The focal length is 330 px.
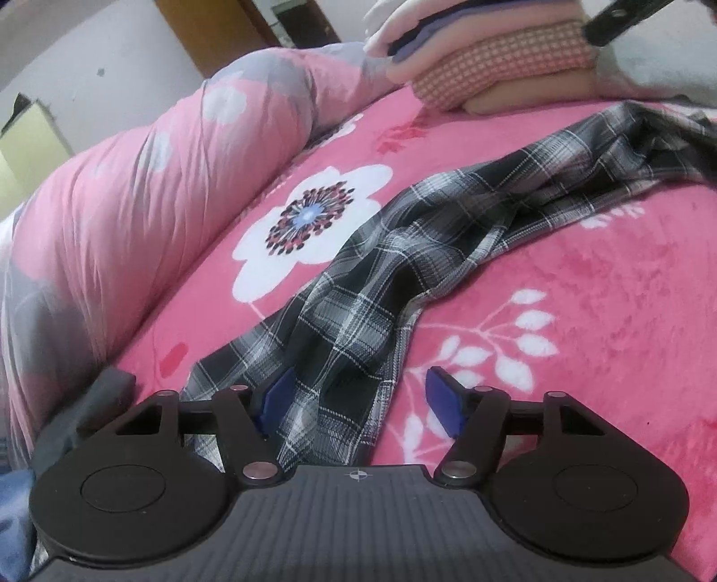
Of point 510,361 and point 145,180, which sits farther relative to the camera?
point 145,180

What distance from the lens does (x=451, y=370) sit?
152 millimetres

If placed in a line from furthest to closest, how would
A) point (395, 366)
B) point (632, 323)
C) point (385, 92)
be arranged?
point (385, 92) > point (395, 366) > point (632, 323)

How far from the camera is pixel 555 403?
0.084m

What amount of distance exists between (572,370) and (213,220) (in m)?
0.502

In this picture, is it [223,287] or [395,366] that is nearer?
[395,366]

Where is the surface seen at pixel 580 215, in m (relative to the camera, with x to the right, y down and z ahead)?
(0.132, -0.048, 0.167)

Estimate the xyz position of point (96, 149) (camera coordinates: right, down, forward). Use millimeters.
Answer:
(-507, -278, 448)

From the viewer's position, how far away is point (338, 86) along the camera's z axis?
68.6 cm

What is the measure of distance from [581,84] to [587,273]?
1.061 feet

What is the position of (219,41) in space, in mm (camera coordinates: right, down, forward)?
(-955, -1714, 1641)

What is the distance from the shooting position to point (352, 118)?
2.362 ft

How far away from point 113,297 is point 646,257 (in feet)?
1.801

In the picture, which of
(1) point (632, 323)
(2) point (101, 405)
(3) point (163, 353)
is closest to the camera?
(1) point (632, 323)

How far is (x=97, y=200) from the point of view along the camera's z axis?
14.05 inches

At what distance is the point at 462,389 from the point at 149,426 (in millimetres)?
101

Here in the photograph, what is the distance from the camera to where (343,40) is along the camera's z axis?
5.173 feet

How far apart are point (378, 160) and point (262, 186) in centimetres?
23.7

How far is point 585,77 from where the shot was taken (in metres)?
0.272

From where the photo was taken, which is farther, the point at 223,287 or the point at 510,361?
the point at 223,287

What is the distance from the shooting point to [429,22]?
31.2 cm

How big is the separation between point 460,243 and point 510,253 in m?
0.032

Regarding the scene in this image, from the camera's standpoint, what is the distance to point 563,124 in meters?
0.278
